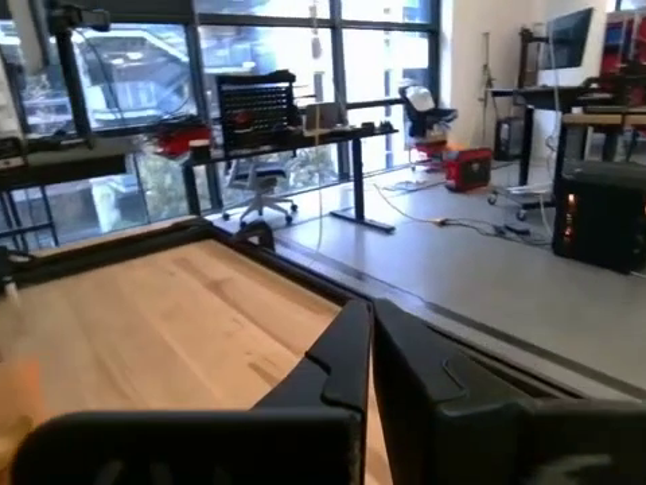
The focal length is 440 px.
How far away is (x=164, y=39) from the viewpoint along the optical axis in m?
3.41

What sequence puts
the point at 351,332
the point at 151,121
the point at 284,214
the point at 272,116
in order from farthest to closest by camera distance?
the point at 284,214, the point at 151,121, the point at 272,116, the point at 351,332

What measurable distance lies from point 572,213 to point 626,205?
310 millimetres

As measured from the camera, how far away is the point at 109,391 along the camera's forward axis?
40.1cm

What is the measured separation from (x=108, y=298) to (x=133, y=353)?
0.16 meters

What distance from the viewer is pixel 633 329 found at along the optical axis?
1926 mm

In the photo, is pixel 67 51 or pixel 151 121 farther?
pixel 151 121

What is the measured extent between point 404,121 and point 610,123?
9.387ft

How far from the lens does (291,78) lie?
252.3 centimetres

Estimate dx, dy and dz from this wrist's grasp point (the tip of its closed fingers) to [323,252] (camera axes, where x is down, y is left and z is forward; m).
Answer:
(0.052, 0.006, 2.987)

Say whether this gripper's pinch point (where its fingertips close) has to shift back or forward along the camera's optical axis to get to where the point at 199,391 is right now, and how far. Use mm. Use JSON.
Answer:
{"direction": "forward", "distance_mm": 283}

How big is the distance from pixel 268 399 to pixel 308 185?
13.608 ft

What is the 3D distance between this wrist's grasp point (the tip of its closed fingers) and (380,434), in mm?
258

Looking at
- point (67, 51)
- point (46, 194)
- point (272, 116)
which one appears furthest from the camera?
point (46, 194)

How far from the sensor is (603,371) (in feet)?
5.51

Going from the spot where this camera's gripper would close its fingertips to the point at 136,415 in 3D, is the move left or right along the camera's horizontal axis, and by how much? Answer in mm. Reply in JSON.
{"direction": "left", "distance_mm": 27}

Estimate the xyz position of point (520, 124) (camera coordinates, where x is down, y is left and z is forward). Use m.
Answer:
(-1.469, -2.459, 5.414)

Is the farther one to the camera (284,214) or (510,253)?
(284,214)

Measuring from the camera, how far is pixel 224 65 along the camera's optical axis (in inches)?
146.82

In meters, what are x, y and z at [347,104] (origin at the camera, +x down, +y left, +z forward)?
(-1.401, -0.253, 4.443)

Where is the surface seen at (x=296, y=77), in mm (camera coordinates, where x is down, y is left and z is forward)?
(-959, 153, 2543)

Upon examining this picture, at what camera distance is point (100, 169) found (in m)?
1.03

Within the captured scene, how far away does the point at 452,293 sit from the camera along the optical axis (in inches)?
94.13

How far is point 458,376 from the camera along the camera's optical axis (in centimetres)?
6.6

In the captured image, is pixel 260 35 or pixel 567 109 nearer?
pixel 567 109

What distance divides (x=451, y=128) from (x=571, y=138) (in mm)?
2553

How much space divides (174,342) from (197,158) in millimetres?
2190
